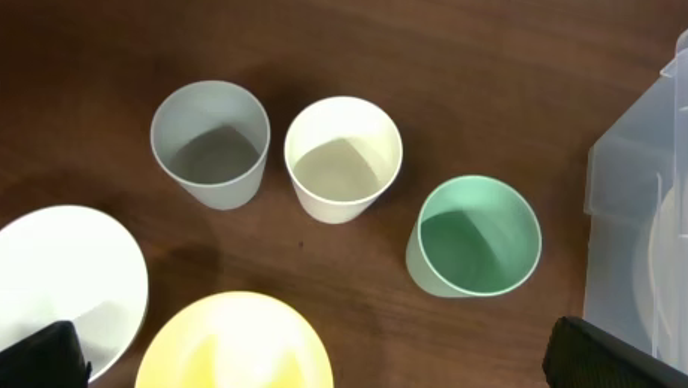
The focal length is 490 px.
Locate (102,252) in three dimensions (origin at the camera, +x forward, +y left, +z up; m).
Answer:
(0.339, 0.173, -0.042)

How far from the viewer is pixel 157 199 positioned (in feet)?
1.242

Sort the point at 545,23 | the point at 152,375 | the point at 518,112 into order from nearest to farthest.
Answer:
1. the point at 152,375
2. the point at 518,112
3. the point at 545,23

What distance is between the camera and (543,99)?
1.460ft

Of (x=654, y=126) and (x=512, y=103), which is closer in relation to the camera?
(x=654, y=126)

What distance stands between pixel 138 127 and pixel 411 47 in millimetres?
255

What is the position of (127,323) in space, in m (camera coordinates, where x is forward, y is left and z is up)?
(0.333, 0.151, -0.090)

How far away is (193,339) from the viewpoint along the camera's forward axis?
12.88 inches

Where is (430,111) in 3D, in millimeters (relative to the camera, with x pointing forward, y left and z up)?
(430, -76, 73)

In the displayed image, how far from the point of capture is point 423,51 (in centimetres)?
45.1

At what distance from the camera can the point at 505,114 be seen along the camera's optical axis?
1.431 feet

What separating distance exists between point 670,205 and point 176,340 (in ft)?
1.011

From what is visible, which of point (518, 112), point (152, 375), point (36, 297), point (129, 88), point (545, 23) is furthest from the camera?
point (545, 23)

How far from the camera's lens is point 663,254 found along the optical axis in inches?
10.90

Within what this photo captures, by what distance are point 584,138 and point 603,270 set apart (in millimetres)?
131

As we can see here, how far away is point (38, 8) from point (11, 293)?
26.9cm

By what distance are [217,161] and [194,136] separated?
3.3 cm

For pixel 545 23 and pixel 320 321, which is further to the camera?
pixel 545 23

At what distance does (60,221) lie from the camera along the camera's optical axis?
0.325 m

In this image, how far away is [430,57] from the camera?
1.474ft

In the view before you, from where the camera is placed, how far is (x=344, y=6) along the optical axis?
1.512 feet

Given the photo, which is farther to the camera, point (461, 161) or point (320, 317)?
point (461, 161)

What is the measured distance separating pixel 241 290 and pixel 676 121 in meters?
0.303
